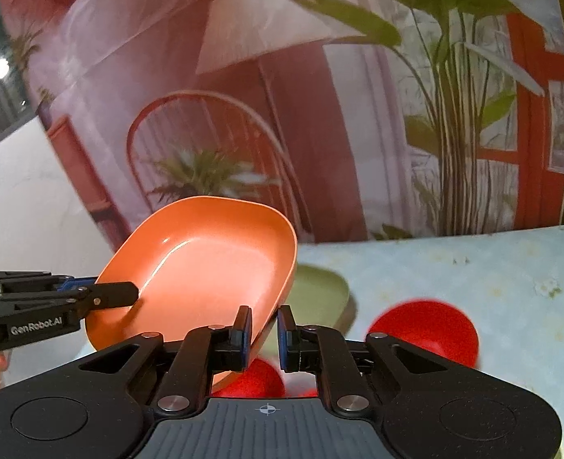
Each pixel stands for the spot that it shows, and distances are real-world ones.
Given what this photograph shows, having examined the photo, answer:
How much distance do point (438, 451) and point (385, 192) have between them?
50.6cm

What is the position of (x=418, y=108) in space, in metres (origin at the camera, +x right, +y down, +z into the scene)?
(0.204, -0.182, 0.400)

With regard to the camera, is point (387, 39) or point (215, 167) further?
point (215, 167)

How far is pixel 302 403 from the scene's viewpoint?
2.26 inches

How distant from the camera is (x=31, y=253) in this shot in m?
0.838

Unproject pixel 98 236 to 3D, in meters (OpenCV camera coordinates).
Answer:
(-0.707, 0.021, 1.033)

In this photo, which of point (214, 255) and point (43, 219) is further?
point (43, 219)

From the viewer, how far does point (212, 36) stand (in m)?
0.425

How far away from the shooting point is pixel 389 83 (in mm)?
393

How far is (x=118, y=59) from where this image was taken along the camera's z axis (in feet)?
1.629

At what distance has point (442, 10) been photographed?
29.3cm

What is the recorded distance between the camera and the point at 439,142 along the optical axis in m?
0.416

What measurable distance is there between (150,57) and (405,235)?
59.1cm

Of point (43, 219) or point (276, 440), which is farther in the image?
point (43, 219)

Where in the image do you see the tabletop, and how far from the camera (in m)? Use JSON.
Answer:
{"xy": [482, 267], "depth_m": 0.362}

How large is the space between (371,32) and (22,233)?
1.187 metres

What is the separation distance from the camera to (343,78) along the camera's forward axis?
41.1cm

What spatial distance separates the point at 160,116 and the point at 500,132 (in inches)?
24.27
